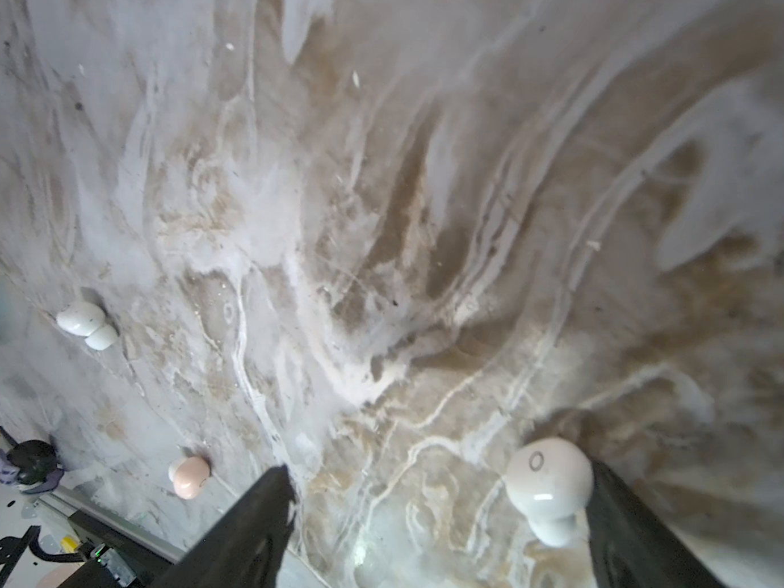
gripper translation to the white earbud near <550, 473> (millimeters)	right: 27 / up: 6 / back: 2
